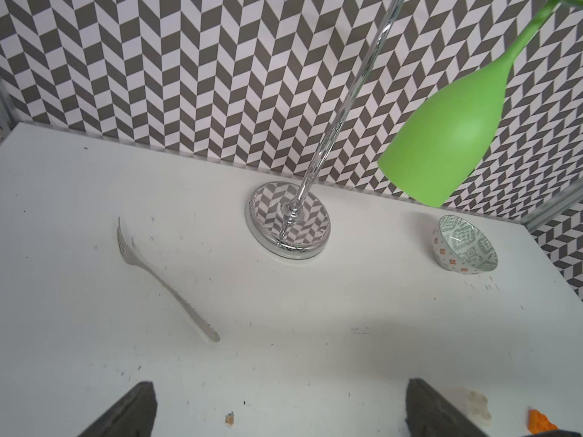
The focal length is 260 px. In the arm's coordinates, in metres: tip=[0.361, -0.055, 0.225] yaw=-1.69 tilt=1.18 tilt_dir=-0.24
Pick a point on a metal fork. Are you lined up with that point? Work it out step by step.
Metal fork: pixel (130, 256)
Going straight down, the gripper lands at: (204, 435)
Offset right in the image ≈ -0.114 m
Offset up in the image ≈ 0.165 m
Image right, in the arm's axes = (cos(yaw), sin(yaw)) = (cos(-1.69), sin(-1.69)) = (-0.119, -0.993)
Image up, in the arm's axes = (-sin(yaw), cos(yaw)) = (0.993, -0.119)
Move = offset right * image right + offset up * image up = -0.114 * (-0.119, -0.993) + 0.165 * (0.993, -0.119) = (0.177, 0.094) m
Target = tip + move = (0.361, -0.055) + (0.177, 0.094) = (0.538, 0.039) m
Distance to move = sqrt(0.177^2 + 0.094^2) = 0.200 m
Lined up (within 0.02 m)? 0.200 >= 0.02, so no
